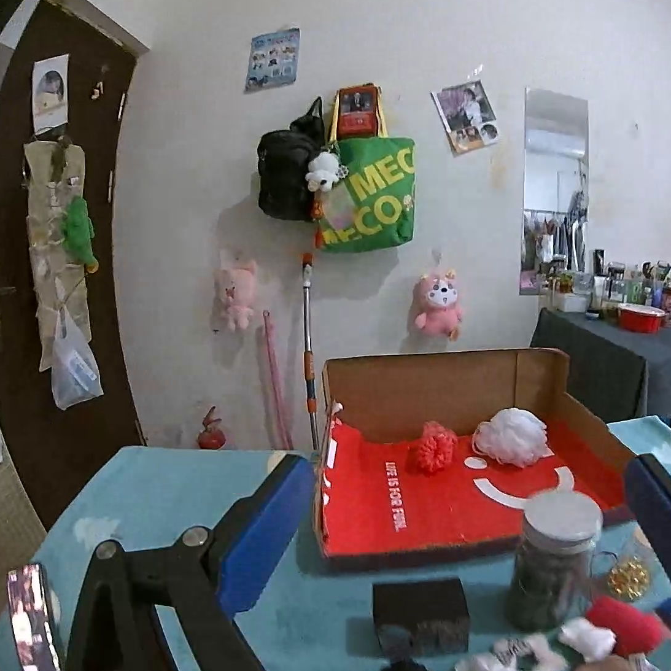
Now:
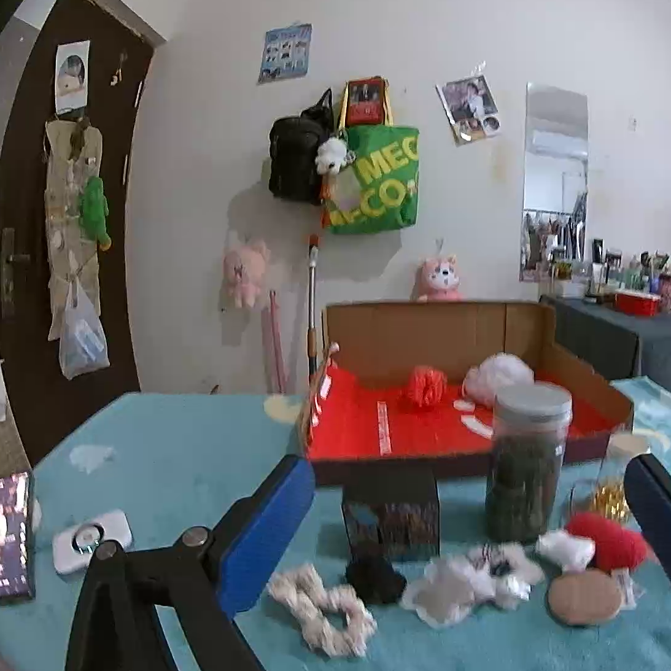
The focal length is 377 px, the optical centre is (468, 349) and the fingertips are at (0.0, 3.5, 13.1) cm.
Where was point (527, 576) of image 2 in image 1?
[551, 668]
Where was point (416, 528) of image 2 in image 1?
[447, 636]
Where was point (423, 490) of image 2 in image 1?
[452, 602]
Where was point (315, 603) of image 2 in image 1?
out of view
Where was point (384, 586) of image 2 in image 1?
out of view
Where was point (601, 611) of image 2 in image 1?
out of view
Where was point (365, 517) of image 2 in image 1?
[398, 633]
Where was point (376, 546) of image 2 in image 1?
[407, 649]
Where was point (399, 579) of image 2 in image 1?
out of view
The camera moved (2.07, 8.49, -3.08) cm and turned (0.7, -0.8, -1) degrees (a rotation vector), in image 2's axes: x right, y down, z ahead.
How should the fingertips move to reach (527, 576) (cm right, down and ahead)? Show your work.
Same point in image 1: (551, 668)
Lens distortion: too large to triangulate
Estimated depth ≈ 23.4 cm
Right of the camera ≈ 4.3 cm
Down from the camera ≈ 16.4 cm
Offset = (right, down, depth) - fingertips = (4.3, 16.4, 23.4) - (0.0, 3.5, 13.1) = (4.3, 12.9, 10.3) cm
Would closing now pinch that exact spot? no
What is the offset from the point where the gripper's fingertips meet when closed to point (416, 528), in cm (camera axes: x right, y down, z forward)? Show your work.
Same point in image 1: (447, 636)
Lens distortion: too large to triangulate
Estimated depth ≈ 24.5 cm
Right of the camera ≈ -3.7 cm
Down from the camera ≈ 12.8 cm
Offset = (right, down, depth) - fingertips = (-3.7, 12.8, 24.5) - (0.0, 3.5, 13.1) = (-3.7, 9.3, 11.4) cm
Would closing now pinch that exact spot? no
